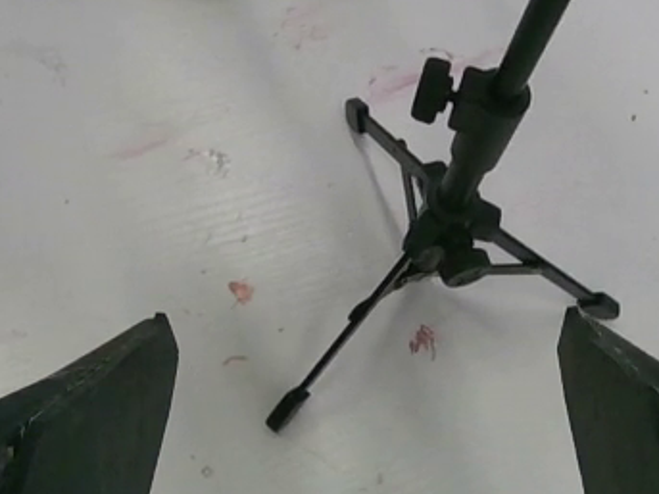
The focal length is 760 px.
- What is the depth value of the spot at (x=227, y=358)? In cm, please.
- 36.3 cm
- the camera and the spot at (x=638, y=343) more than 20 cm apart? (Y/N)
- Y
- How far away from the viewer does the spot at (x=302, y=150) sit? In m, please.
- 0.412 m
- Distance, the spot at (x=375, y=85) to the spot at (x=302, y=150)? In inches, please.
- 2.4 in
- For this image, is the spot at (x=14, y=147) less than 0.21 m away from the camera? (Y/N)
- N
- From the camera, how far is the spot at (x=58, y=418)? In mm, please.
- 102 mm
